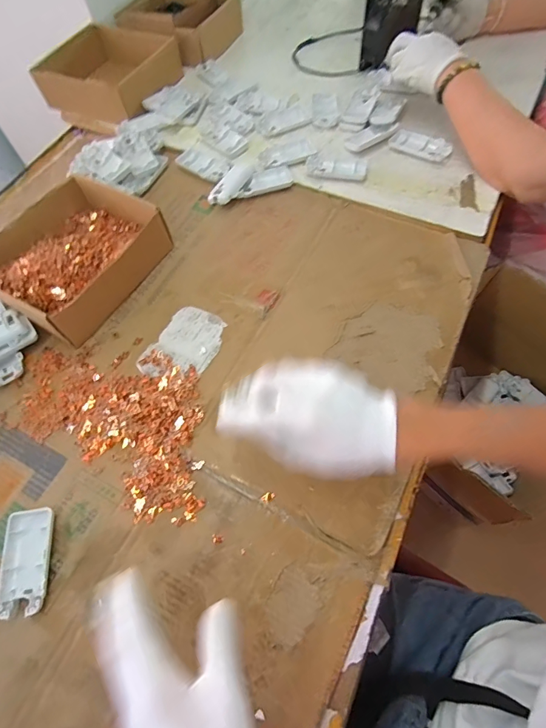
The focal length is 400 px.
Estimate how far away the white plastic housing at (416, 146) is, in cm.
65.3
